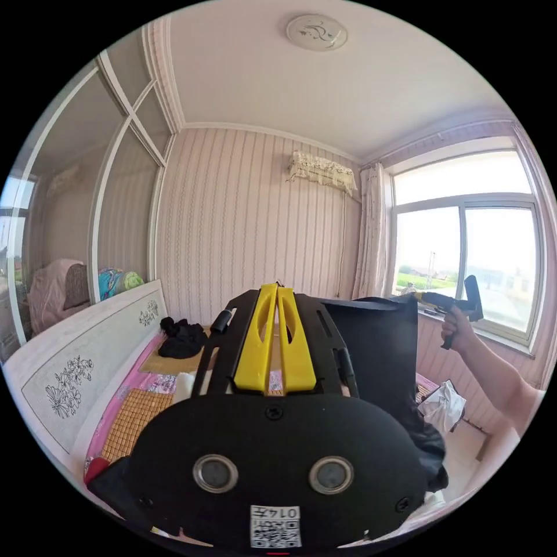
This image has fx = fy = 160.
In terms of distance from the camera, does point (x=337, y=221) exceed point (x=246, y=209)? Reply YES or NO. YES
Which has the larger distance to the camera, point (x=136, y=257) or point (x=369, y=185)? Point (x=369, y=185)
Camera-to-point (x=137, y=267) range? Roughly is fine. 5 feet
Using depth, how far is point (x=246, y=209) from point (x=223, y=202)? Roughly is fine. 1 foot
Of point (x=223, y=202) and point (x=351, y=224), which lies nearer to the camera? Point (x=223, y=202)
